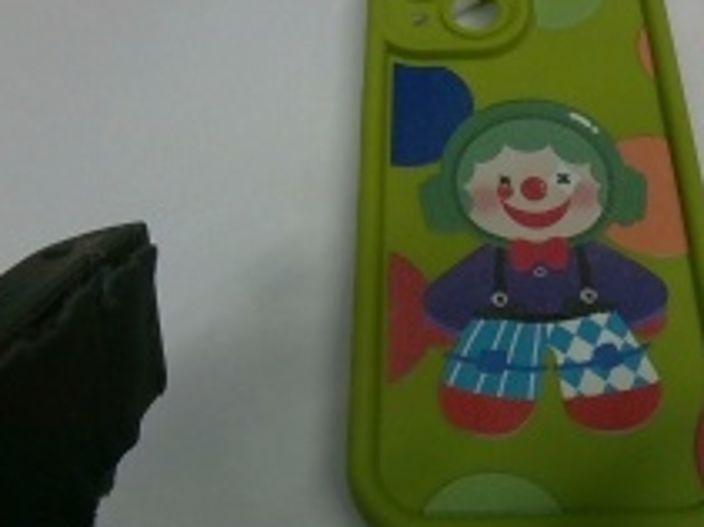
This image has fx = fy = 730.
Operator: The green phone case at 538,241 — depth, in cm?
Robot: 14.9 cm
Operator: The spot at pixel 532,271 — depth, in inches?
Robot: 5.8 in
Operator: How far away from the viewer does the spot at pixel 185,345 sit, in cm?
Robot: 16.5 cm
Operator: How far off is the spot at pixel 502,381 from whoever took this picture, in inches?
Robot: 5.5 in
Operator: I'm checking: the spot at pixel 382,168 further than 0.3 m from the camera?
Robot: No
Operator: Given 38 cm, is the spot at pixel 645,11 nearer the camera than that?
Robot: Yes
